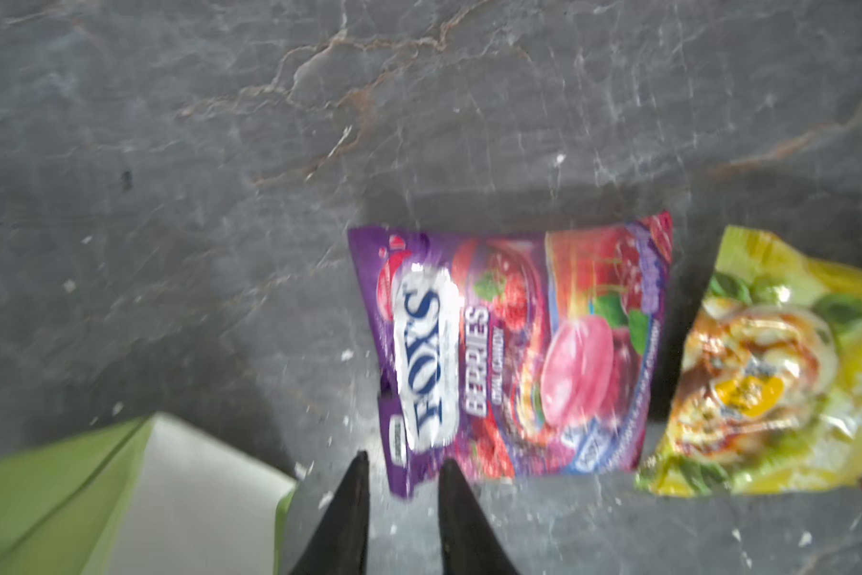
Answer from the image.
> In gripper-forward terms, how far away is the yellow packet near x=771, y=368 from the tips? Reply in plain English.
Approximately 47 millimetres.
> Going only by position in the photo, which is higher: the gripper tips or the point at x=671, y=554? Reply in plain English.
The gripper tips are higher in the photo.
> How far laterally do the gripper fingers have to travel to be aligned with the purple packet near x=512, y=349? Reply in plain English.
53 millimetres right, approximately.
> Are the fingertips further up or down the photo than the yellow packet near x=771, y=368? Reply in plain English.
In the photo, the fingertips appear further down.
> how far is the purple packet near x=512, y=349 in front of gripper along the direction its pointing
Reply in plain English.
Approx. 62 millimetres.
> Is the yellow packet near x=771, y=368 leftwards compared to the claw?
nope
